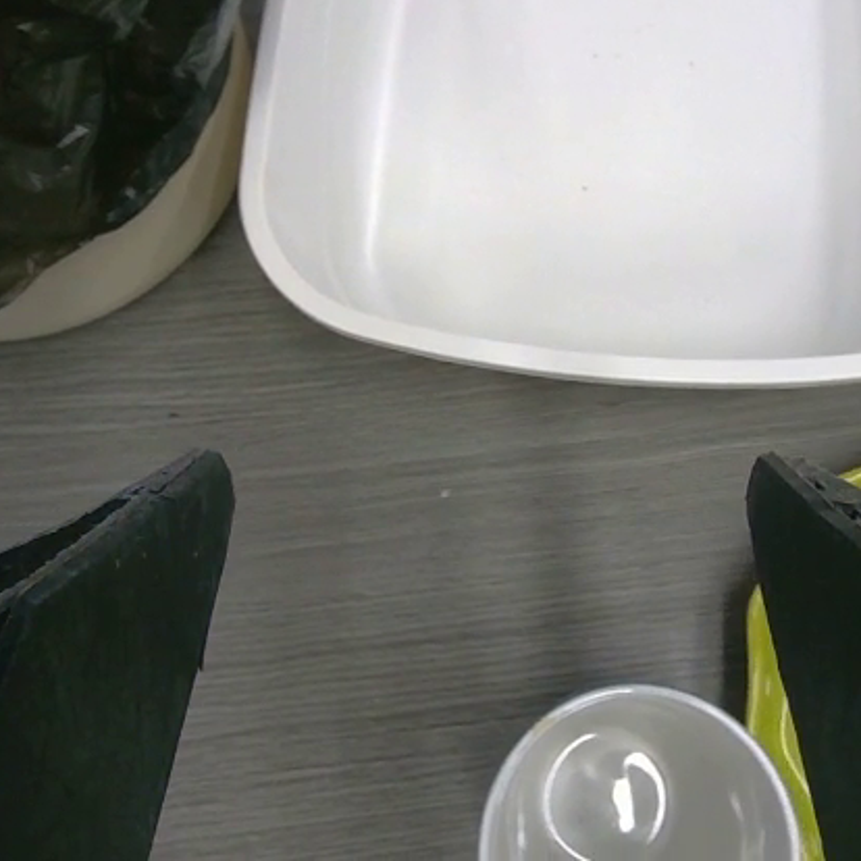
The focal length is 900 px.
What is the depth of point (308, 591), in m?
0.348
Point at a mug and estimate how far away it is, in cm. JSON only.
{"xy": [637, 789], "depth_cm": 31.3}
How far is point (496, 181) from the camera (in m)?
0.402
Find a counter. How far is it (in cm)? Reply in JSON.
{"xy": [367, 425], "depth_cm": 36.9}
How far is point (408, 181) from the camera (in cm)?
40.2
